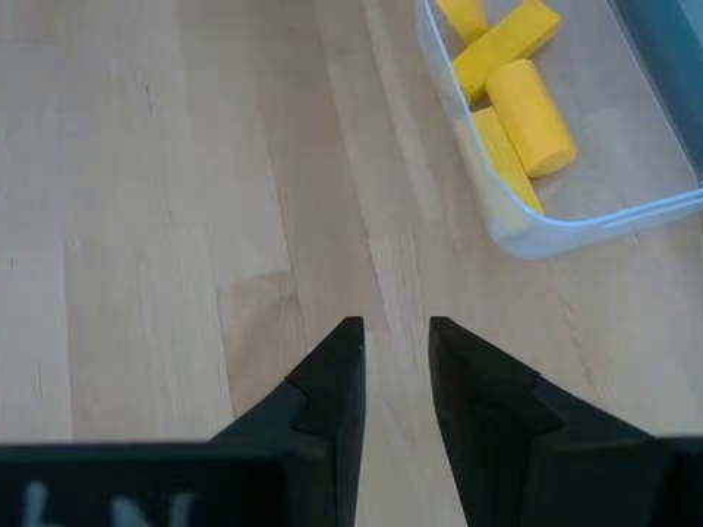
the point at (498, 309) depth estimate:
26.3 centimetres.
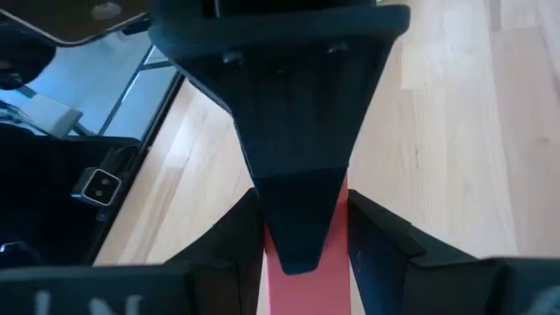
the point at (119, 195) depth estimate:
42.3 centimetres.
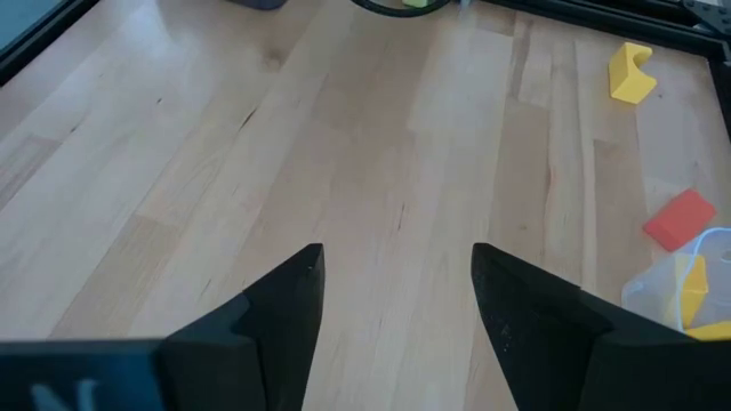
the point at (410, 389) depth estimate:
25.1 centimetres.
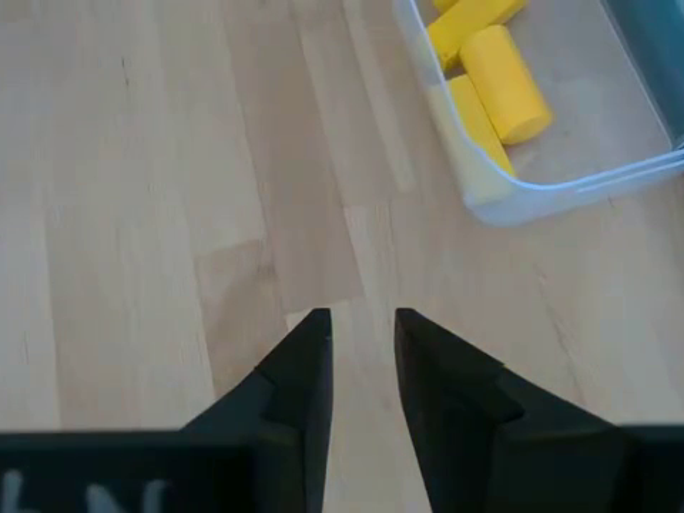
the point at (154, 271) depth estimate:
28.1 centimetres.
